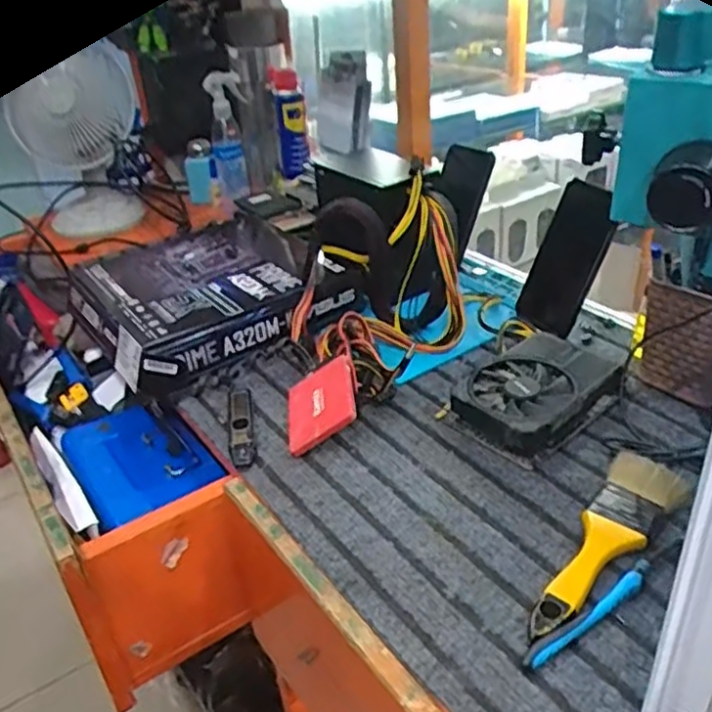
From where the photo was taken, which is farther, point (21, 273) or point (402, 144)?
point (21, 273)

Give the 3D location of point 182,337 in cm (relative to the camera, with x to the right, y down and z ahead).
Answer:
(-17.9, -1.9, 71.7)

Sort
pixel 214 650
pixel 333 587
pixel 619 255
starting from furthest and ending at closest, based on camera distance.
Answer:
pixel 214 650
pixel 619 255
pixel 333 587

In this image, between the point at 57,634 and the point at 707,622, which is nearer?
the point at 707,622

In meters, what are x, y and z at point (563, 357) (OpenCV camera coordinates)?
(0.198, 0.001, 0.660)

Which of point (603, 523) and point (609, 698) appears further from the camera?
point (603, 523)

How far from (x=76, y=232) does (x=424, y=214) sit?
697 mm

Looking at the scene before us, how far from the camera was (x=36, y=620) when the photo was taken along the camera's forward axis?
4.715 ft

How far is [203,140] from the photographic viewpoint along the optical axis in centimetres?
121.5

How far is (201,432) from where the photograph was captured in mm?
703

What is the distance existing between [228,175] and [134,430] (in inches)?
21.14

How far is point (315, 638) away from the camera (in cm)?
77.8

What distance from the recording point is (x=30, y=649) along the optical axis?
1388 millimetres

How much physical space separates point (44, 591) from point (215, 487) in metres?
1.085

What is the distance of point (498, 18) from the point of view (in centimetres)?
170.7

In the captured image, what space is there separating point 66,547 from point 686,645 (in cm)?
45.2

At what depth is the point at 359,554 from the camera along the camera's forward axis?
52.3 centimetres

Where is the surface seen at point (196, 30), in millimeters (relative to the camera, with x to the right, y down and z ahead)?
(-267, -543, 1159)

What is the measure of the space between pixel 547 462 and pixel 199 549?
32.4cm

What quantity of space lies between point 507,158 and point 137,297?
0.887 meters

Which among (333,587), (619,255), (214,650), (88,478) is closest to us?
(333,587)

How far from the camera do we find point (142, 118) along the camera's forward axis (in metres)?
1.315

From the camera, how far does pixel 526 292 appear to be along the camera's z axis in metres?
0.814
